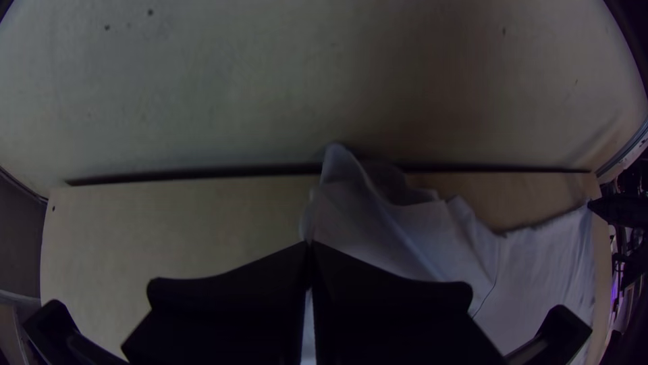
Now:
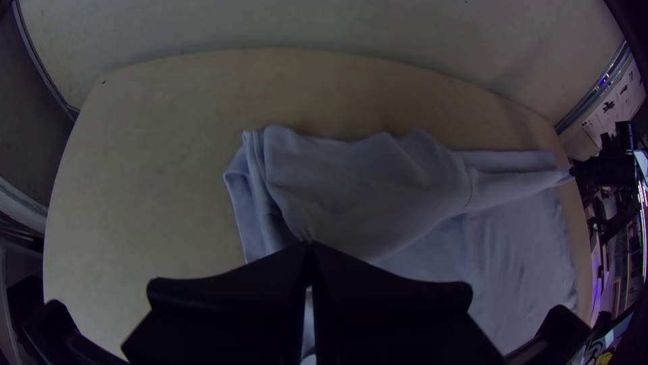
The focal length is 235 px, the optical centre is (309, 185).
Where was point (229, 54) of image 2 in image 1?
[194, 187]
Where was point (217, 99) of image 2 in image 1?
hidden
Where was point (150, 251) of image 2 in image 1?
out of view
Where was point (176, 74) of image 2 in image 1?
[124, 227]
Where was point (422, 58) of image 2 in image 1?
[499, 151]
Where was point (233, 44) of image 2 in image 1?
[202, 157]
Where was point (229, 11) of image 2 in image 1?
[173, 112]
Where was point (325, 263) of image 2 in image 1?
on the gripper
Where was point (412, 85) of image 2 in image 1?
[485, 214]
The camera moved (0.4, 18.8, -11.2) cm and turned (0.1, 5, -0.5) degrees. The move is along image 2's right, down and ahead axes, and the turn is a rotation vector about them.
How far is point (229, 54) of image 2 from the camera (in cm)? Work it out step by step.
Match in image 1: (194, 187)
Lens distortion: too large to triangulate
Estimated depth ≈ 28.1 cm
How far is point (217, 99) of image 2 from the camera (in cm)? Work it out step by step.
Match in image 1: hidden, so can't triangulate
Estimated depth ≈ 24.2 cm
